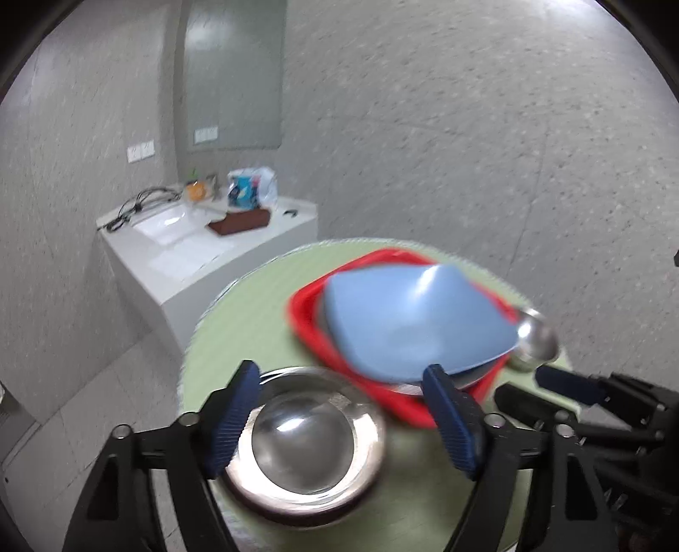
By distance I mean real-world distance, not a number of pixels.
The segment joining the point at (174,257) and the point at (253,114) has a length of 62.1 cm.
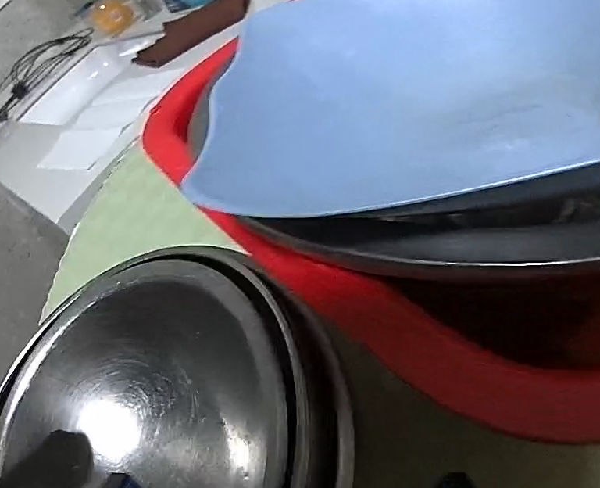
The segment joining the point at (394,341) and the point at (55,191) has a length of 63.5 cm.
